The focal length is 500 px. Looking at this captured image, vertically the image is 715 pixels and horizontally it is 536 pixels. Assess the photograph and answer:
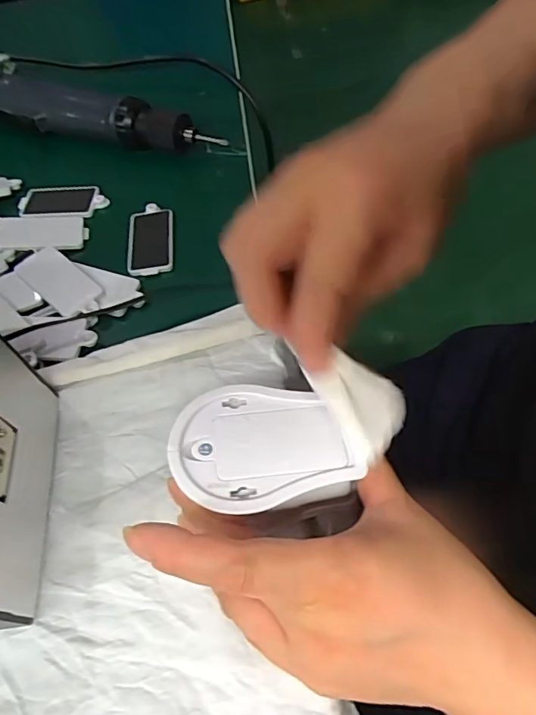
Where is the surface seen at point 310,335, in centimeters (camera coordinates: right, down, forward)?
(1.8, -0.9, 21.2)

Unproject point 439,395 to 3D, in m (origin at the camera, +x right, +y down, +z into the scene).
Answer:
(0.144, 0.032, 0.417)

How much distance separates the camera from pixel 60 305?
339 millimetres

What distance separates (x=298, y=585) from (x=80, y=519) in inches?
5.52

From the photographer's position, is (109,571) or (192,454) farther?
(109,571)

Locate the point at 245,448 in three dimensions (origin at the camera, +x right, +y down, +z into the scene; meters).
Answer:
(-0.010, 0.043, 0.232)

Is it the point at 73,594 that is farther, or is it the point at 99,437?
the point at 99,437

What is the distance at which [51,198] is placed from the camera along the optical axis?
404 mm

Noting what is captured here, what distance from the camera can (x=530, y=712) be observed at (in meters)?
0.183

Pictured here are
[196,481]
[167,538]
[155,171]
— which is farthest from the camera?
[155,171]

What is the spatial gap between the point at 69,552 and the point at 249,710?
118 mm

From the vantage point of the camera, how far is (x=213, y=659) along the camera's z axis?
23.0cm

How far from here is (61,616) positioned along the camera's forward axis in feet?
0.809

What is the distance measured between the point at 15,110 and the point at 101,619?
16.57 inches

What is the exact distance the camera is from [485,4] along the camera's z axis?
1824 mm

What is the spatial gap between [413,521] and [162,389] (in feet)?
0.541

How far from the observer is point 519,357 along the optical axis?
15.64 inches

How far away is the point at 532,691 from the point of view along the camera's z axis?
0.601ft

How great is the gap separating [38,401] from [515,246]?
1246mm

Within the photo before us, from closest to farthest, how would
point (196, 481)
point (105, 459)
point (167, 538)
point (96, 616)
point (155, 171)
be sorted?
point (167, 538) → point (196, 481) → point (96, 616) → point (105, 459) → point (155, 171)

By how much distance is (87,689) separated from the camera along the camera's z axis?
22.9 centimetres

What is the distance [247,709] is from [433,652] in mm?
91

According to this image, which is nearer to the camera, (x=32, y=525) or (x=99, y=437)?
(x=32, y=525)
